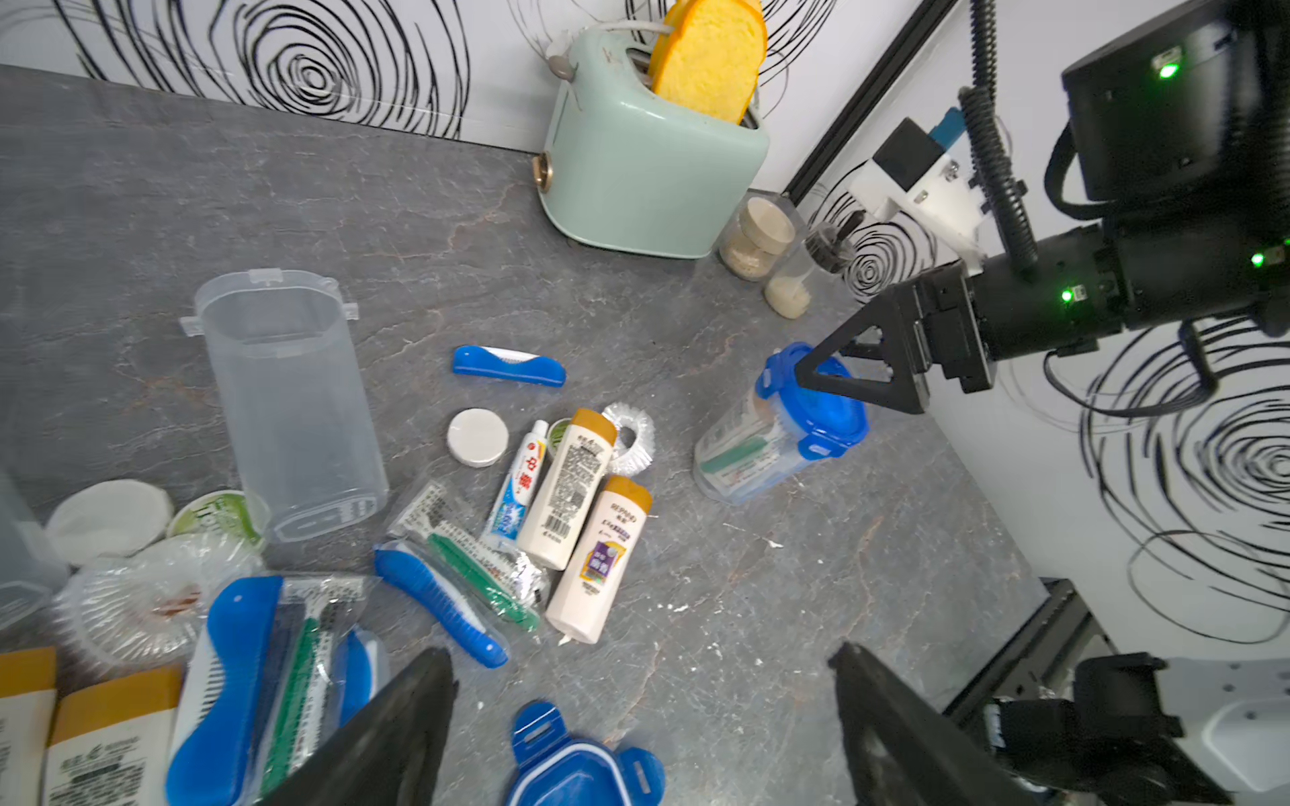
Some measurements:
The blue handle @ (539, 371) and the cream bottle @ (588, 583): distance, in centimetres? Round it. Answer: Approximately 18 centimetres.
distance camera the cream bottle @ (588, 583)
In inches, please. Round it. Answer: Looks like 13 inches.
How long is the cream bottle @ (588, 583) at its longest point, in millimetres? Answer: close to 118 millimetres
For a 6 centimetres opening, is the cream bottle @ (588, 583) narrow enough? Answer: yes
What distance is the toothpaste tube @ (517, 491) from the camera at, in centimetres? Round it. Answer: Roughly 35 centimetres.
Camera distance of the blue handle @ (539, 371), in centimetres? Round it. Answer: 41 centimetres from the camera.
